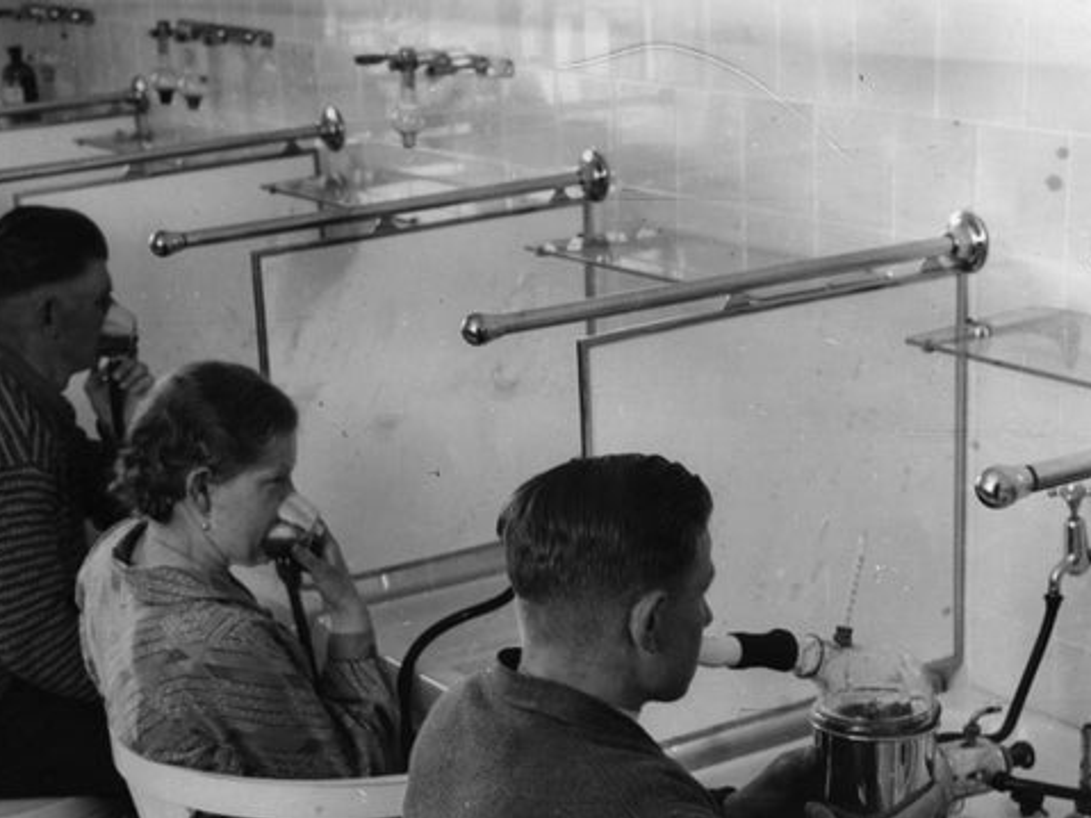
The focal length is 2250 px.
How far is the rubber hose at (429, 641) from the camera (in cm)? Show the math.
Opposite edges: (511, 587), (402, 752)
True span ≈ 23.9 cm
Span in pixels = √((511 - 402)² + (752 - 587)²) = 198 px
Distance from the camera = focal length × true span / span in pixels = 2250 × 23.9 / 198 = 271.6 cm
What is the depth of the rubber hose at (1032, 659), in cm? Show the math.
Opposite edges: (1057, 591), (1001, 742)
True span ≈ 16.8 cm
Span in pixels = √((1057 - 1001)² + (742 - 591)²) = 161 px
Distance from the camera = focal length × true span / span in pixels = 2250 × 16.8 / 161 = 234.8 cm
